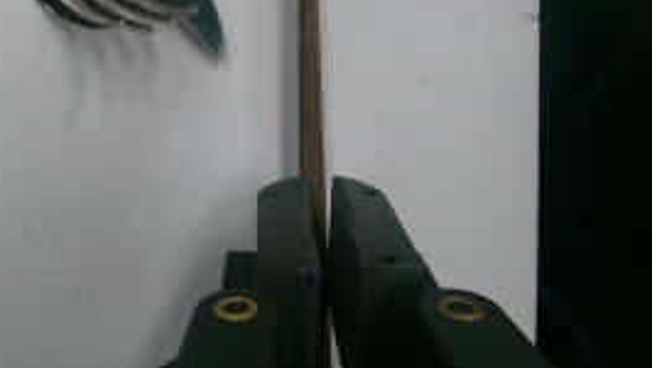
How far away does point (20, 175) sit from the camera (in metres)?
0.110

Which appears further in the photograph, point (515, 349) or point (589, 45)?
point (589, 45)

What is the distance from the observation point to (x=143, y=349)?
0.103 m

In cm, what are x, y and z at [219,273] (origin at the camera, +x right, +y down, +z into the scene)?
(-2.3, 1.9, 11.2)

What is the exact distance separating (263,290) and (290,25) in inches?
3.46

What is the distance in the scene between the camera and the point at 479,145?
14.2cm

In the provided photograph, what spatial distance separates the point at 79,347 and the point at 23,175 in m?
0.040

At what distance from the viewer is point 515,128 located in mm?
147

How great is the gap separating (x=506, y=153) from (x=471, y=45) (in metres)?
0.034

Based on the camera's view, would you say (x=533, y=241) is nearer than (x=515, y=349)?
No

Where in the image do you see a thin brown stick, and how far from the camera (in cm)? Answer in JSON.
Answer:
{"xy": [307, 79], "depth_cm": 13.6}

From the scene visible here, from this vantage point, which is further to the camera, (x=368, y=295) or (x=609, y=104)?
(x=609, y=104)

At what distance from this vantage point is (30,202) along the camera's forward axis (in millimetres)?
108

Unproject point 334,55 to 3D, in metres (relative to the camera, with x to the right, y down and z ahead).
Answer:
(0.002, -0.034, 0.142)

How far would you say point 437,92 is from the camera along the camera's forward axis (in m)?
0.146

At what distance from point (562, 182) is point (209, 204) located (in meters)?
0.181

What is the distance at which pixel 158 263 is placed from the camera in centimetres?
11.0

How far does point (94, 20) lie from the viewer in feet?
0.412
